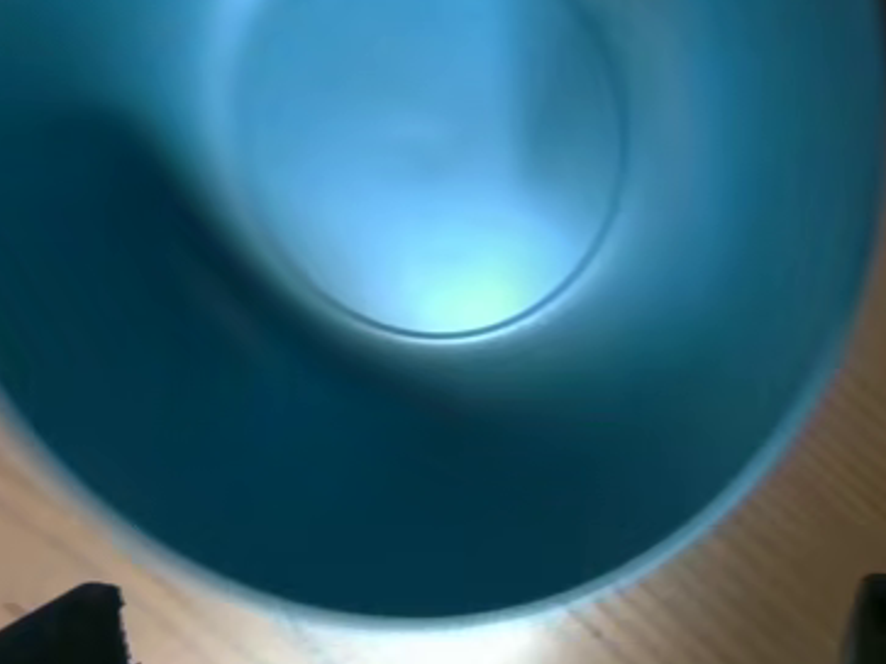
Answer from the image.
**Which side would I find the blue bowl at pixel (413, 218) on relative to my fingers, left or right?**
left

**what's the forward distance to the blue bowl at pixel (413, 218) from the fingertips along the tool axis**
4.4 in

